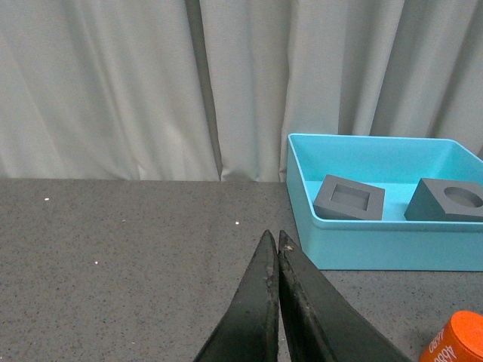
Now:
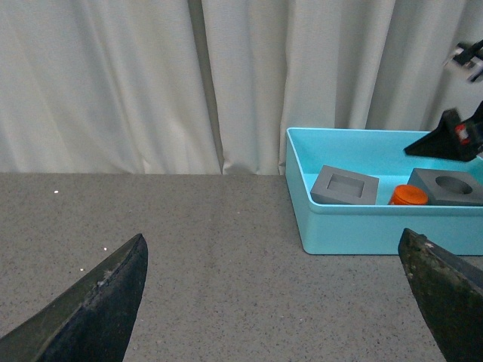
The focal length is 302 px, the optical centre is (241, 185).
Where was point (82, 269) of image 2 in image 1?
[71, 285]
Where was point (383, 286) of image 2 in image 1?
[389, 306]
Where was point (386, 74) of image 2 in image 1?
[393, 78]
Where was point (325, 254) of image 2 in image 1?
[328, 269]
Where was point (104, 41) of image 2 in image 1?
[97, 42]
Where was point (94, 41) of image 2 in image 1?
[86, 42]
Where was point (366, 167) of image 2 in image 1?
[370, 175]
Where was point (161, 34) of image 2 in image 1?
[156, 35]
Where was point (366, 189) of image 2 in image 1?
[372, 201]
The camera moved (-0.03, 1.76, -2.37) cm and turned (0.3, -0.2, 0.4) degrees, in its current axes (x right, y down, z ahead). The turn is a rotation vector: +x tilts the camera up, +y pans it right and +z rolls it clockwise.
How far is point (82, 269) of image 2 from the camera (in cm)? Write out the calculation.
In image 1: (71, 285)
Lens distortion: small
Corrected for the turn = (71, 285) rotated by (-0.3, 0.2, -0.4) degrees = (73, 288)
Disparity in y = 288 - 269 = 19 px
Pixels from centre = 288 - 185 = 103 px
Depth = (focal length × move down - pixels from centre × move ahead) / disparity = (302 × 1.76 - 103 × (-2.37)) / 19 = (531.52 - (-244.11)) / 19 = 775.63 / 19 = 40.8 cm
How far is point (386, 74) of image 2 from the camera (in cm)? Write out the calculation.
In image 1: (393, 78)
Lens distortion: small
Corrected for the turn = (393, 78) rotated by (-0.3, 0.2, -0.4) degrees = (393, 79)
Disparity in x = 393 - 386 = 7 px, too small to triangulate
Depth by eye ≈ 55.0 cm
